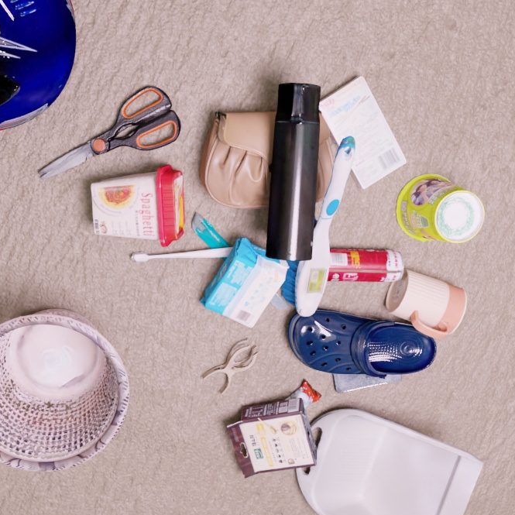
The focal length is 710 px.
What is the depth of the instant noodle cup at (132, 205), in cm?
106.0
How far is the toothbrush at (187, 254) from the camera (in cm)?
112.3
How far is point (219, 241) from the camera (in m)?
1.139
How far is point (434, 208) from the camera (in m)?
1.065
